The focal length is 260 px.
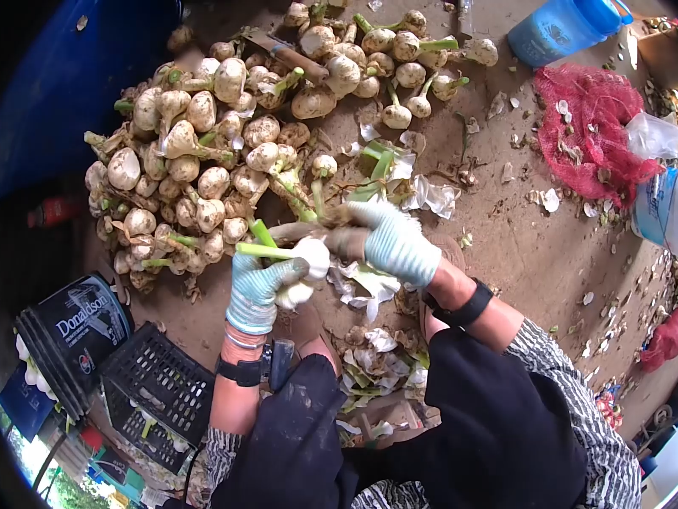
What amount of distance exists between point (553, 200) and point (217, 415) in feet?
2.247

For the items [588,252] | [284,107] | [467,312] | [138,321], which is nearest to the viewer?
[467,312]

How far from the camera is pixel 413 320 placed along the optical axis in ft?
1.608

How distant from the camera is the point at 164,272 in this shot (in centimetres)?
49.0

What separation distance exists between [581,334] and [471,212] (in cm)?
57.6

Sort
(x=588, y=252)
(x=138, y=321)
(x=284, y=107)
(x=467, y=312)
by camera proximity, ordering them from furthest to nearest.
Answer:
(x=138, y=321)
(x=588, y=252)
(x=284, y=107)
(x=467, y=312)

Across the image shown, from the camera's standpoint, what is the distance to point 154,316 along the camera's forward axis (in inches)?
21.67

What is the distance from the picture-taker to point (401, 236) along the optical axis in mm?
248

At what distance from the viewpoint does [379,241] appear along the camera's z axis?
0.253 meters

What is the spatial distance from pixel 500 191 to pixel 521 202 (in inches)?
2.10

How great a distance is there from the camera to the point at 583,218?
0.399 metres

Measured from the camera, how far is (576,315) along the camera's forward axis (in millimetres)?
472

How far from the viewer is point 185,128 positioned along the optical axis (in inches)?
10.36

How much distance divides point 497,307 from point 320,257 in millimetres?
205

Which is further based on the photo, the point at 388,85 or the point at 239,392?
the point at 388,85

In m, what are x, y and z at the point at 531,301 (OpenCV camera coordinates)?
(0.439, 0.105, 0.470)

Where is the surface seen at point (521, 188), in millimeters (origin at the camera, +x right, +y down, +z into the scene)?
(349, -134, 404)

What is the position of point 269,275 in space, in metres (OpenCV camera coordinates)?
(-0.072, 0.021, 0.261)

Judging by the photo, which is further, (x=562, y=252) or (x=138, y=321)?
(x=138, y=321)

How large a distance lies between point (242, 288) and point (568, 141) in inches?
25.76

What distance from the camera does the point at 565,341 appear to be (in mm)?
500

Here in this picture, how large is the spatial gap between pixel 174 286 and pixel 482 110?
72.8 cm
